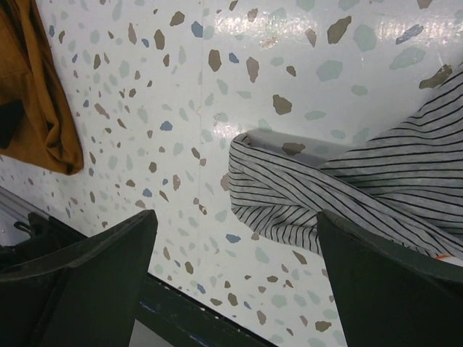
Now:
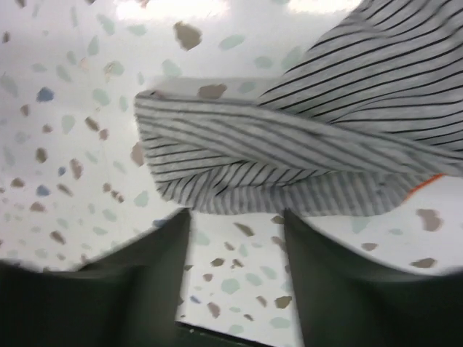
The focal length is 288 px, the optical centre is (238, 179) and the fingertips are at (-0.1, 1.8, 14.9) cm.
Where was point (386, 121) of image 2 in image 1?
[417, 207]
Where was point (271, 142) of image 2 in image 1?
[325, 200]
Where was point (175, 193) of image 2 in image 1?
[243, 215]
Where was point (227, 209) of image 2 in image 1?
[279, 237]
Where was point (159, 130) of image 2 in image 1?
[244, 168]
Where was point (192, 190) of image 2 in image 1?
[257, 217]
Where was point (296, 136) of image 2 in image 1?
[345, 200]
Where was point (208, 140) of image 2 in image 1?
[278, 185]
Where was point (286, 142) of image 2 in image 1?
[336, 202]
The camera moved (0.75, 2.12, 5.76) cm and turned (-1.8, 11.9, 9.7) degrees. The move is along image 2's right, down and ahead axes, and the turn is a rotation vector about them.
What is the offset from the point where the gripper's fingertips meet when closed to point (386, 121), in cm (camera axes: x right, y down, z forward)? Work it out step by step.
In image 1: (417, 207)
Lens distortion: small
Corrected for the turn = (417, 207) rotated by (1.8, -11.9, -9.7) degrees = (344, 173)
Disparity in y = 173 - 121 = 52 px
Pixels from centre = 173 - 179 = -6 px
Depth = (focal length × move down - pixels from centre × move ahead) / disparity = (288 × 2.12 - (-6) × 5.76) / 52 = (610.56 - (-34.56)) / 52 = 645.12 / 52 = 12.4 cm
Right of the camera = (x - centre x) × depth / focal length = (386 - 238) × 12.4 / 288 = 6.4 cm
Down from the camera = (y - centre y) × depth / focal length = (121 - 179) × 12.4 / 288 = -2.5 cm
Offset = (right, down, depth) - fingertips = (6.4, -2.5, 12.4) - (-0.1, 1.8, 14.9) = (6.5, -4.3, -2.5) cm
Between the fingers? no
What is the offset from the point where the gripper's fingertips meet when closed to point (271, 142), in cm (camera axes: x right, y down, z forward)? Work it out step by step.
In image 1: (325, 200)
Lens distortion: small
Corrected for the turn = (325, 200) rotated by (1.8, -11.9, -9.7) degrees = (264, 181)
Disparity in y = 181 - 142 = 39 px
Pixels from centre = 181 - 179 = 2 px
Depth = (focal length × move down - pixels from centre × move ahead) / disparity = (288 × 2.12 - 2 × 5.76) / 39 = (610.56 - 11.52) / 39 = 599.04 / 39 = 15.4 cm
Right of the camera = (x - centre x) × depth / focal length = (271 - 238) × 15.4 / 288 = 1.8 cm
Down from the camera = (y - centre y) × depth / focal length = (142 - 179) × 15.4 / 288 = -2.0 cm
Offset = (right, down, depth) - fingertips = (1.8, -2.0, 15.4) - (-0.1, 1.8, 14.9) = (1.9, -3.8, 0.5) cm
Between the fingers? no
